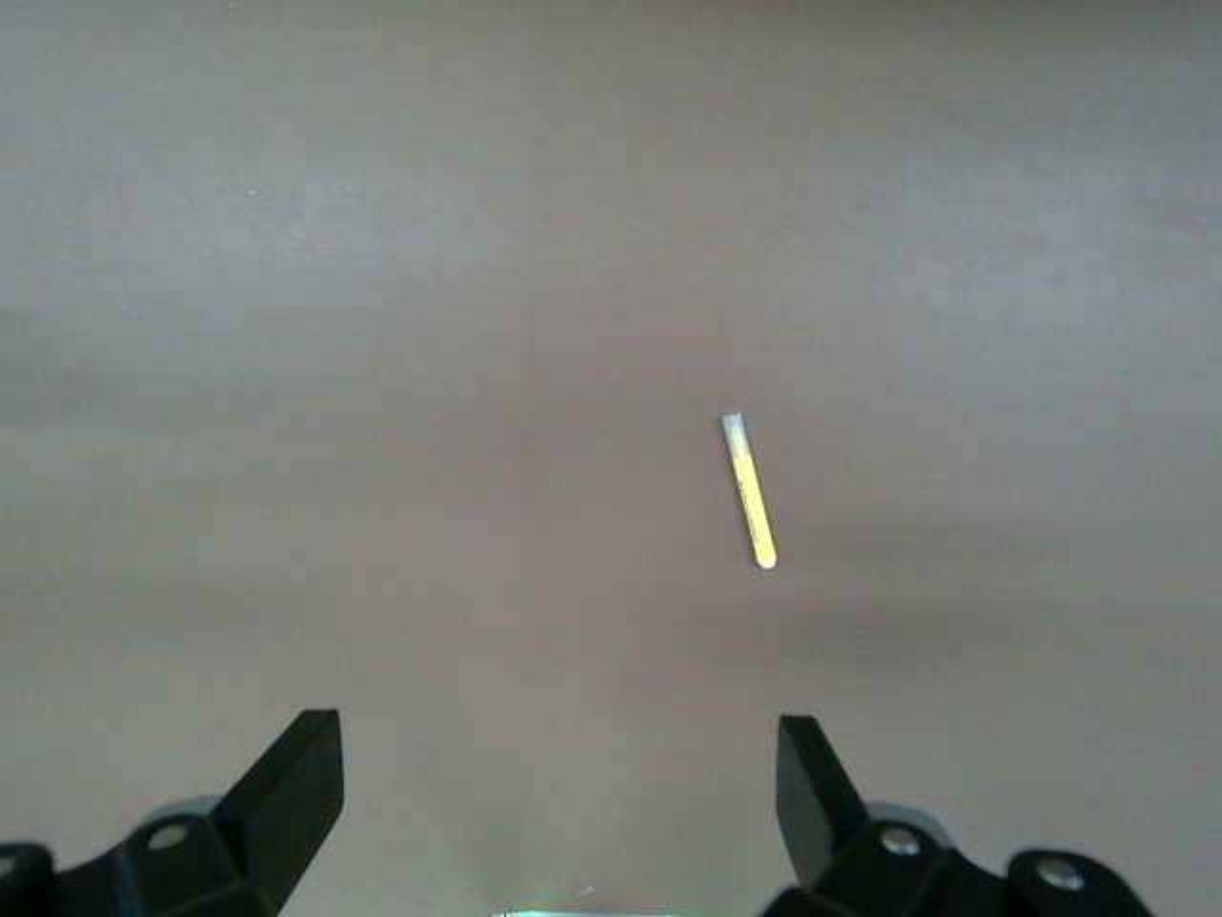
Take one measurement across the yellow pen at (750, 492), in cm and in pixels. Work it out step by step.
Actual size ≈ 13.5 cm
Endpoints: (731, 414), (769, 568)
Apparent size = sqrt((769 - 731)^2 + (568 - 414)^2) = 159 px
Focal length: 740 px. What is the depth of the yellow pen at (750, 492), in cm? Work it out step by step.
Depth = focal length * actual size / apparent size = 740 * 13.5 / 159 = 62.8 cm
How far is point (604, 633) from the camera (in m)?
0.635
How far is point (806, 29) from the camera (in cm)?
56.2
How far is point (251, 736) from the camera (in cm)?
64.0
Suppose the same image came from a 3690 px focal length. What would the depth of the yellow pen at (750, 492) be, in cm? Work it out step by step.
Depth = focal length * actual size / apparent size = 3690 * 13.5 / 159 = 313.3 cm
